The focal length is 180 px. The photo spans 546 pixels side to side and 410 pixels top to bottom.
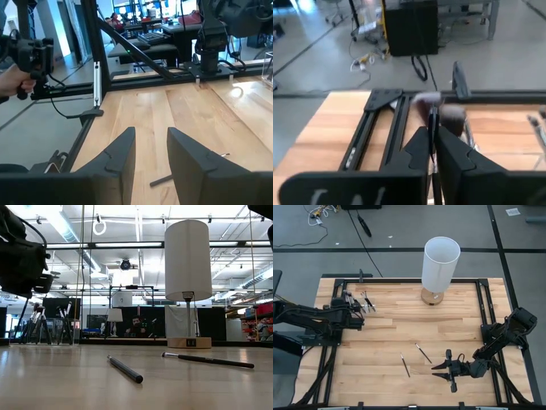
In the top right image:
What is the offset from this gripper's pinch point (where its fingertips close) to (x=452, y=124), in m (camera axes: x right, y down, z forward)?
(0.022, -0.001, 0.044)

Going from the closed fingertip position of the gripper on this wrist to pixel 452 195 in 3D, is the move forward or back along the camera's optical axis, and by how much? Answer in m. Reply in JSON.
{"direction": "back", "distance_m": 0.037}

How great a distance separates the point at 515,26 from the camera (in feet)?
9.036

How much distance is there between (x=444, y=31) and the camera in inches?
114.56

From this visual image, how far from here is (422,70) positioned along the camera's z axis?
209.5cm

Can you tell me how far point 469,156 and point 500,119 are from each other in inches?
10.18

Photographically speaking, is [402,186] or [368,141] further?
[368,141]

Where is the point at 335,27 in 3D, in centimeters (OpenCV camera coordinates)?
(-143.4, -145.8, 363.5)

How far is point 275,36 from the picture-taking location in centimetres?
331.4

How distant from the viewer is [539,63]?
1.960 meters

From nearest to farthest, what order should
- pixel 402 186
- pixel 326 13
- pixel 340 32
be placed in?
pixel 402 186 < pixel 340 32 < pixel 326 13

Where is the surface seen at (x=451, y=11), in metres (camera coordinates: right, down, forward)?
(0.661, -1.433, 2.887)

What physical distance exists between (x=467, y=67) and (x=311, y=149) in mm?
1997

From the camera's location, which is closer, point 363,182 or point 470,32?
point 363,182

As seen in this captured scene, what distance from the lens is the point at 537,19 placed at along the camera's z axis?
2.875 metres

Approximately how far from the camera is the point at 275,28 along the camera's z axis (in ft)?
10.911

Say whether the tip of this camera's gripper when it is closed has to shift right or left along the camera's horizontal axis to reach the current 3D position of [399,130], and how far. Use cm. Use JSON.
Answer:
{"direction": "left", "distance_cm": 3.0}

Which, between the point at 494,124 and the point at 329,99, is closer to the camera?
the point at 494,124

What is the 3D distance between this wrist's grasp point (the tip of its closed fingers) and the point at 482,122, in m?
0.213

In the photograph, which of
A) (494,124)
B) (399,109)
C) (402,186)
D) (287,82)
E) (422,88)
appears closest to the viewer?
(402,186)

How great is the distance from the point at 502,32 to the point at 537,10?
118.5 centimetres

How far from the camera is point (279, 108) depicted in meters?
1.925

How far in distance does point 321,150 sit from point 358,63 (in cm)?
230.1

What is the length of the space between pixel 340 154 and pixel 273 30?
4000 millimetres

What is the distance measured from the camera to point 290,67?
2618 millimetres

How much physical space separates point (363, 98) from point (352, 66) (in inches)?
85.90

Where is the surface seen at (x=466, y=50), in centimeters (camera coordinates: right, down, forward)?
(74.7, -68.6, 238.1)
